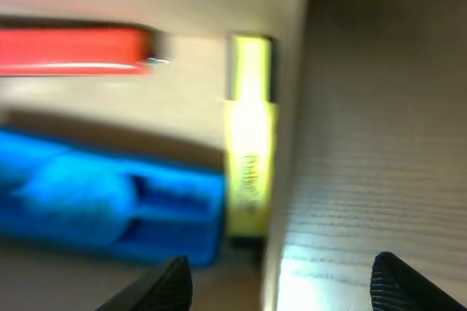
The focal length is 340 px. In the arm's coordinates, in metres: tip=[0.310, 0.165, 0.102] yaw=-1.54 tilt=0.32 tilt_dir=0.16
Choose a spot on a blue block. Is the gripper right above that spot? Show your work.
Blue block: pixel (74, 196)
Going straight down, the gripper lands at: (289, 190)
Gap right in the picture ~ -0.113 m
Gap up in the picture ~ 0.002 m
Picture right, in the arm's axes = (cos(yaw), sin(yaw)) = (cos(-1.54), sin(-1.54)) = (0.031, -1.000)
Picture up, in the arm's axes = (-sin(yaw), cos(yaw)) = (1.000, 0.031)
Move = gap right * picture right + gap up * picture up = -0.113 * (0.031, -1.000) + 0.002 * (1.000, 0.031) = (-0.002, 0.113) m
New position = tip + move = (0.310, 0.165) + (-0.002, 0.113) = (0.308, 0.278) m
Distance to move = sqrt((-0.002)**2 + 0.113**2) = 0.113 m
Lined up (within 0.02 m)? 0.113 >= 0.02, so no
